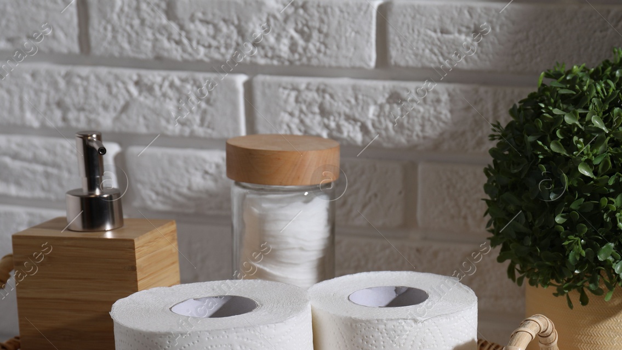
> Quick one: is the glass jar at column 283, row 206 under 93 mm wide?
yes
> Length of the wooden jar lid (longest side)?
73 mm
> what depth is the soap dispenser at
769 mm
